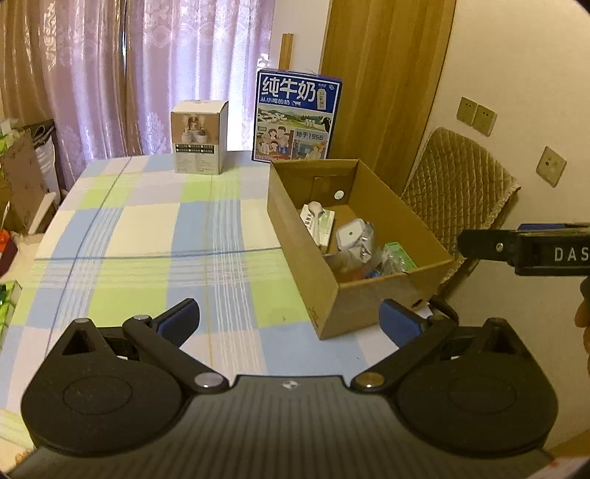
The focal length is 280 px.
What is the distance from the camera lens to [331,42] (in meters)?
0.684

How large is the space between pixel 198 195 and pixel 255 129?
259mm

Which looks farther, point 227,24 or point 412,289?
point 227,24

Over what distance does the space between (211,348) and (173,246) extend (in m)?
0.233

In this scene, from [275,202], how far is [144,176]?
41.6 cm

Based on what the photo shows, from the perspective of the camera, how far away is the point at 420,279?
36.8 centimetres

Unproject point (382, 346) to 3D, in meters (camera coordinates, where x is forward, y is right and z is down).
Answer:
(0.395, 0.147, 0.177)

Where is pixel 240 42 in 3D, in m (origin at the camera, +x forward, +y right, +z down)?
(1.232, -0.278, -1.063)

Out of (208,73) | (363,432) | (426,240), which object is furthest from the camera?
(208,73)

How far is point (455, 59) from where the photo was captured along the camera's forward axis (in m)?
0.732

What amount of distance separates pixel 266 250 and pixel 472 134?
81.2 cm

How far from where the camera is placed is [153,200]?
60.9 cm

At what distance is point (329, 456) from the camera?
38 mm

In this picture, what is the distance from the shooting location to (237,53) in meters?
1.274

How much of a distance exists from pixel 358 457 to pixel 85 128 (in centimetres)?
186.2

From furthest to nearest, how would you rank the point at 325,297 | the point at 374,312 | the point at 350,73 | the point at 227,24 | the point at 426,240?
1. the point at 227,24
2. the point at 350,73
3. the point at 426,240
4. the point at 374,312
5. the point at 325,297

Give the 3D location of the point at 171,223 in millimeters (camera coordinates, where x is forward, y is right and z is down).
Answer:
(558, -258, -25)

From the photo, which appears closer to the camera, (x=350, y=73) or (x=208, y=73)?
(x=350, y=73)

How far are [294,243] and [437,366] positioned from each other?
392mm

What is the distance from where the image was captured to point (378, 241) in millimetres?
578

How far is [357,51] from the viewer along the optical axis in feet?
2.347

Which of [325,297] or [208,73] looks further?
[208,73]

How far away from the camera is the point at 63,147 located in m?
1.225
